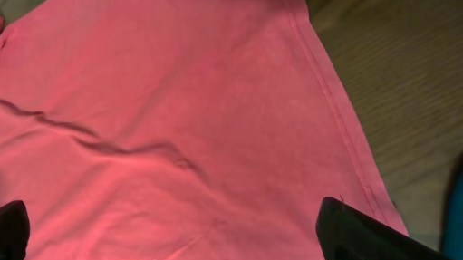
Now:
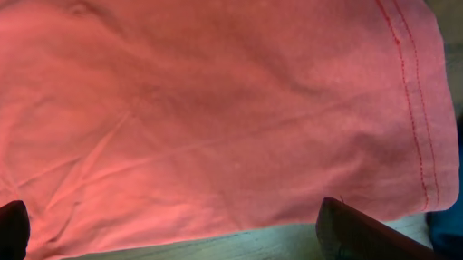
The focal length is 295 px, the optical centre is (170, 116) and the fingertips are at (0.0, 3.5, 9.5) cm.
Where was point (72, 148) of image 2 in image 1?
[151, 253]
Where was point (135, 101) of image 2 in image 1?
[207, 228]
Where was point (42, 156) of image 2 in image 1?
[123, 254]
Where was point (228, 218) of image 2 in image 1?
out of view
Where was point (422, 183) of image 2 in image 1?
out of view
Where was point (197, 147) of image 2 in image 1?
out of view
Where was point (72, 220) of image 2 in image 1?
out of view
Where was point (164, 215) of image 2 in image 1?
out of view
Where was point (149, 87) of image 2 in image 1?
[219, 221]
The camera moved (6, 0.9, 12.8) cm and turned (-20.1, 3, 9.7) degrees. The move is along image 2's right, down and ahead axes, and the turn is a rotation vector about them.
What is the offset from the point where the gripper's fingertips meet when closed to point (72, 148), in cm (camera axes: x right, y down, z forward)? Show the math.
In image 1: (151, 253)
Lens distortion: small
Without the rotation = (151, 253) rotated by (20.1, -3, -9.7) degrees = (151, 144)
Shift in x = 151 − 72 = 79 px
Pixels from centre = 151 − 170 = -19 px
Depth = (focal length × move right − pixels from centre × move ahead) ÷ shift = (295 × 6 − (-19) × 12.8) ÷ 79 = (1770 − (-243.2)) ÷ 79 = 2013.2 ÷ 79 = 25.5 cm
Right of the camera = (x − centre x) × depth ÷ focal length = (72 − 170) × 25.5 ÷ 295 = -8.5 cm
Down from the camera = (y − centre y) × depth ÷ focal length = (148 − 116) × 25.5 ÷ 295 = 2.8 cm
Offset = (right, down, depth) − fingertips = (-8.5, 2.8, 25.5) − (0.0, 3.5, 9.5) = (-8.5, -0.7, 16.0) cm
Would the fingertips close on that exact spot? no
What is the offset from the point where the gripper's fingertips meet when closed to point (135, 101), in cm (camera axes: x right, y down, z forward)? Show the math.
In image 1: (207, 228)
Lens distortion: small
Without the rotation = (207, 228) rotated by (20.1, -3, -9.7) degrees = (198, 114)
Shift in x = 198 − 135 = 63 px
Pixels from centre = 198 − 170 = 28 px
Depth = (focal length × move right − pixels from centre × move ahead) ÷ shift = (295 × 6 − 28 × 12.8) ÷ 63 = (1770 − 358.4) ÷ 63 = 1411.6 ÷ 63 = 22.4 cm
Right of the camera = (x − centre x) × depth ÷ focal length = (135 − 170) × 22.4 ÷ 295 = -2.7 cm
Down from the camera = (y − centre y) × depth ÷ focal length = (101 − 116) × 22.4 ÷ 295 = -1.1 cm
Offset = (right, down, depth) − fingertips = (-2.7, -1.1, 22.4) − (0.0, 3.5, 9.5) = (-2.7, -4.6, 12.9) cm
Would the fingertips close on that exact spot? no
